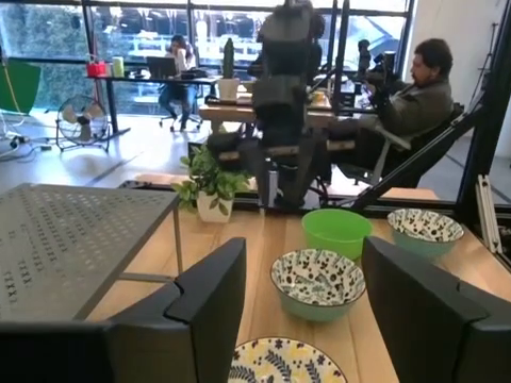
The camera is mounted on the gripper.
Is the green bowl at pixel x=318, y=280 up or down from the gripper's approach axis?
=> Down
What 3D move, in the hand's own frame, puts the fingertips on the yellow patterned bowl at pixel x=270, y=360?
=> Left 1.5 cm, then down 20.4 cm, then forward 15.7 cm
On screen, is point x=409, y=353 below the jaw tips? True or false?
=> True
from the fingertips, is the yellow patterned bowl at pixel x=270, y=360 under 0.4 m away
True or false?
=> True
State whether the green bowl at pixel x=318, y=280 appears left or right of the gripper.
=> Right
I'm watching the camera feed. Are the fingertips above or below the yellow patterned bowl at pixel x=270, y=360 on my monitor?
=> Above
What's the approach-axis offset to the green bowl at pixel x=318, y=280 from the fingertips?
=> Approx. 31.6 cm
